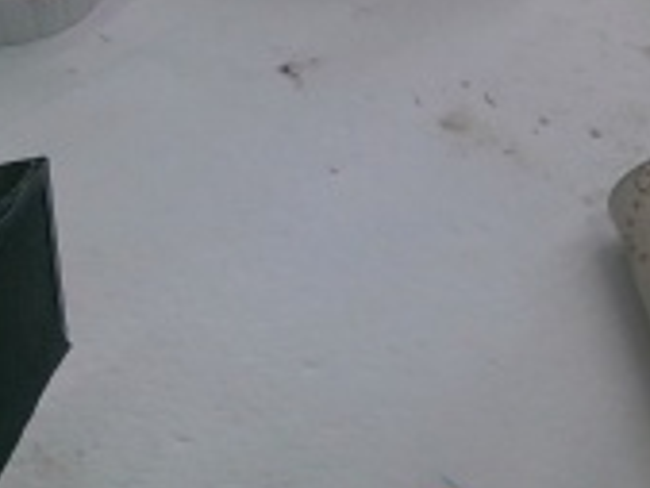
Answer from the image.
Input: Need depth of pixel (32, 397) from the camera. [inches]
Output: Approximately 3.7 inches
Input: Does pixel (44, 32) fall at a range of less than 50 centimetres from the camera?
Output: Yes
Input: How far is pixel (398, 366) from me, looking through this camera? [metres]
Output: Approximately 0.178 metres
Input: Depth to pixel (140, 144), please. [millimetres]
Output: Approximately 219 millimetres
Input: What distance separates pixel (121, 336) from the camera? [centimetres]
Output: Approximately 17.9 centimetres
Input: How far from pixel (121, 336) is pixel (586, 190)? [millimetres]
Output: Approximately 122 millimetres
